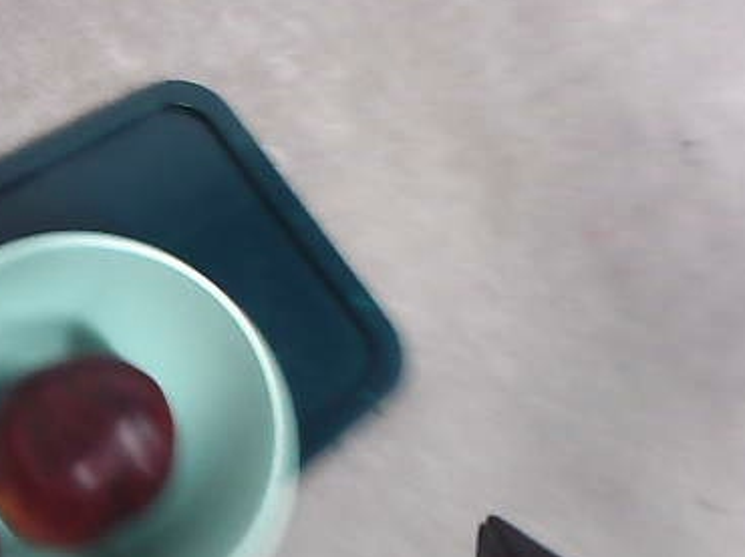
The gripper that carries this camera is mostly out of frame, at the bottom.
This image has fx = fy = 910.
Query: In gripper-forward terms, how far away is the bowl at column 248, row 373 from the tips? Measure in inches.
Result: about 7 in
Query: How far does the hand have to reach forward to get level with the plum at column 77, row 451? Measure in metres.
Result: about 0.15 m
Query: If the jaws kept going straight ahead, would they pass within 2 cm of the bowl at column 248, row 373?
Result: no
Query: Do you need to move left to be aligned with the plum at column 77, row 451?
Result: yes
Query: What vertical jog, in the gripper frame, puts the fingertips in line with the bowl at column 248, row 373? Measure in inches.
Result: 2 in down
